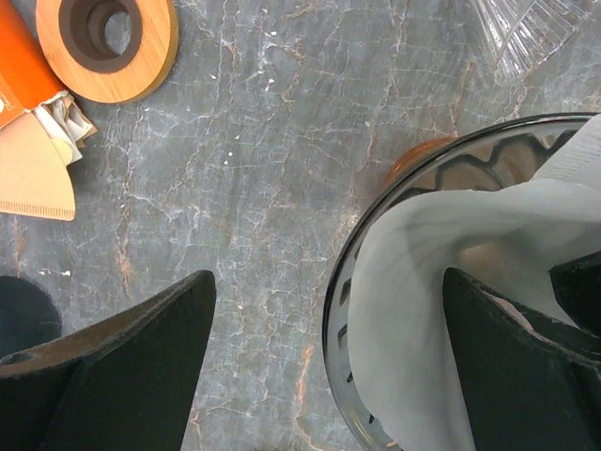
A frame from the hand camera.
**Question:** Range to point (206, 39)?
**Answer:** 0.293 metres

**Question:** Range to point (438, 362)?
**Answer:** 0.142 metres

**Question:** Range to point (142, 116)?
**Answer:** 0.317 metres

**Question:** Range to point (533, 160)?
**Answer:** 0.135 metres

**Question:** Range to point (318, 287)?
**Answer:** 0.314 metres

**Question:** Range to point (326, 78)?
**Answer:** 0.280 metres

